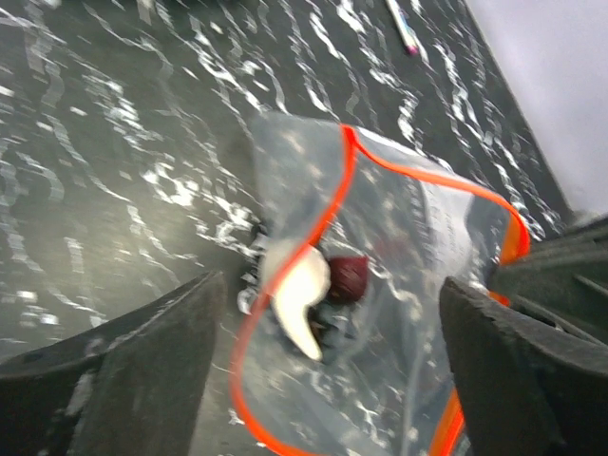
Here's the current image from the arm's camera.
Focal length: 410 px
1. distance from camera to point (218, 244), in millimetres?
370 mm
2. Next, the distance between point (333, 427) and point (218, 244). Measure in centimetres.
20.6 cm
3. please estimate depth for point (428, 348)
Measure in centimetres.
45.2 cm
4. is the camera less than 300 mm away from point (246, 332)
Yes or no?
no
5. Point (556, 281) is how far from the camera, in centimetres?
16.9 cm
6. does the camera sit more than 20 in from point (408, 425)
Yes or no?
no
